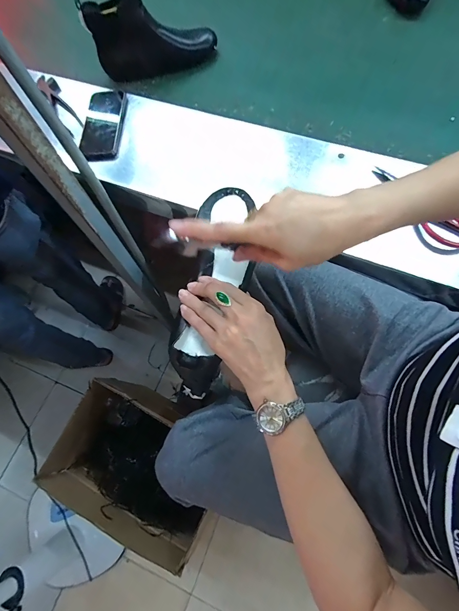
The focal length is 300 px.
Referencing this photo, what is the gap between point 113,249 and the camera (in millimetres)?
531

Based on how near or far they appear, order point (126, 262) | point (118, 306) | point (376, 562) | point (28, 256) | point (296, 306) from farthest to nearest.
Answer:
point (118, 306), point (28, 256), point (126, 262), point (296, 306), point (376, 562)

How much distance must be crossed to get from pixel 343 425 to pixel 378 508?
0.106 meters

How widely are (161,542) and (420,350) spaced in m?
0.826

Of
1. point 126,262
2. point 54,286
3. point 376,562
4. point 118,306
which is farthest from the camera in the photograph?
point 118,306

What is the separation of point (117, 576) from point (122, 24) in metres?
1.563

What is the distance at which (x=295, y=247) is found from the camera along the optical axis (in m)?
0.269

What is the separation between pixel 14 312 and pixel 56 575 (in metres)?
0.899

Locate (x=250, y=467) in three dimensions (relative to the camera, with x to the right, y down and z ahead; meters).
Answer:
(0.031, 0.239, 0.443)

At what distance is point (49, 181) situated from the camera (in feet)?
1.196

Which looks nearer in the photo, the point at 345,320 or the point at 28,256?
the point at 345,320

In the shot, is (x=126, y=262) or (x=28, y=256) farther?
(x=28, y=256)

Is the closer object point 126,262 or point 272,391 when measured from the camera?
point 272,391

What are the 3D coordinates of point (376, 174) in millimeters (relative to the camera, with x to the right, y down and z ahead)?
(271, -243, 557)

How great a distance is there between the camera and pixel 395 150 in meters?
0.610

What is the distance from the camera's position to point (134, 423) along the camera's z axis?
980mm

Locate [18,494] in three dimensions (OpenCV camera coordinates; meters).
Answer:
(-0.793, 0.712, 1.135)

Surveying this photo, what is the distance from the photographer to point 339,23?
0.725m

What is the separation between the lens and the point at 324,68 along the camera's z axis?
2.280 ft

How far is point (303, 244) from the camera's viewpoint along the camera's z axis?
0.874ft

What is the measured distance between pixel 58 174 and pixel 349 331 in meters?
0.461

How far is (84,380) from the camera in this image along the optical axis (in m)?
1.218

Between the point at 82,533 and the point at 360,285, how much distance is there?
3.791ft
